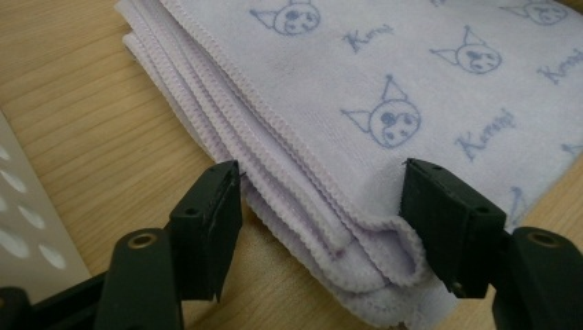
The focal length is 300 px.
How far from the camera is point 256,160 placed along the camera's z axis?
93 millimetres

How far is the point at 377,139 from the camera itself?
0.307 feet

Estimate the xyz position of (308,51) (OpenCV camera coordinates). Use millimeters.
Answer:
(6, -41, 106)

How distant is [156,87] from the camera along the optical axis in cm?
14.1

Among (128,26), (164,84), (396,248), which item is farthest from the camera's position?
(128,26)

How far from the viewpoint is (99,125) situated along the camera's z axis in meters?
0.130

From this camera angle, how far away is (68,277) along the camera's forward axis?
0.086 metres

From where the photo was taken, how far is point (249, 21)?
11.3cm

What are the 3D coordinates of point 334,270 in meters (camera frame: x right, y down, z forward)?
(0.011, 0.028, 0.079)

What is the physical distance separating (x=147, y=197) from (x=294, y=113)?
68 millimetres

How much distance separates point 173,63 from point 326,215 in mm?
79

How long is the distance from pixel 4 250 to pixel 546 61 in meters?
0.192

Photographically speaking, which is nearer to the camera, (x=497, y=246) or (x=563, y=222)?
(x=497, y=246)

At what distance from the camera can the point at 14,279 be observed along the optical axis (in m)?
0.065

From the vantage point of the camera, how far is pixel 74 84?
139mm

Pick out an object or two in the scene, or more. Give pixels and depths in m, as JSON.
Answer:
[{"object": "towel", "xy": [413, 103], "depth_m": 0.099}]

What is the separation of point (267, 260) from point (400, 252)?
48 millimetres

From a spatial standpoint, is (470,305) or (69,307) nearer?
(69,307)
